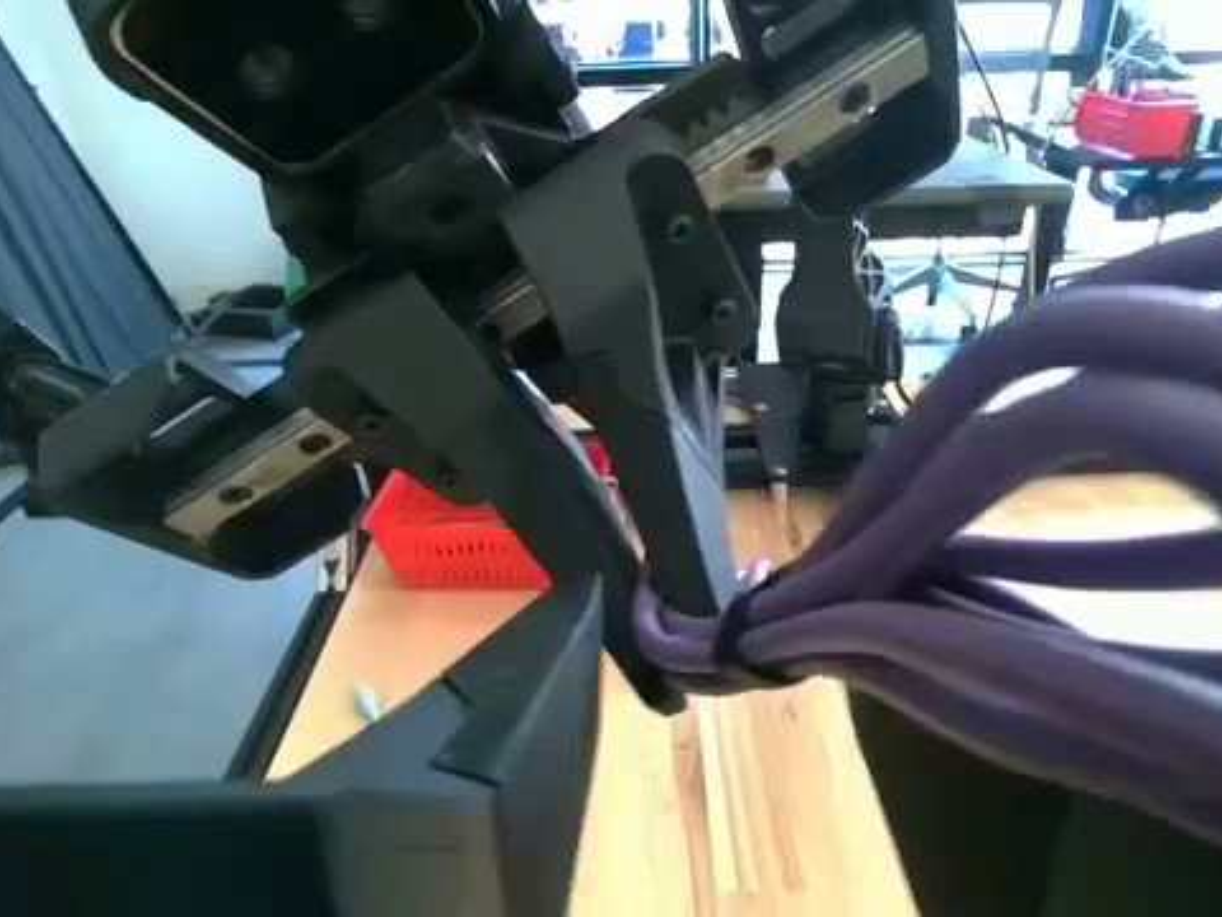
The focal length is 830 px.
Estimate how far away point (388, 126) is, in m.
0.137
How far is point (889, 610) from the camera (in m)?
0.079
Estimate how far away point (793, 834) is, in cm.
39.4
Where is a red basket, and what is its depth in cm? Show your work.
Position in the image: (1129, 126)
Edges: (1075, 120), (1186, 129)
Size in pixels = sqrt((1186 - 1075)^2 + (129 - 120)^2) = 111 px
Physical size ≈ 27.8 cm
Distance from the camera = focal length * physical size / size in pixels = 830 * 27.8 / 111 = 207.9 cm
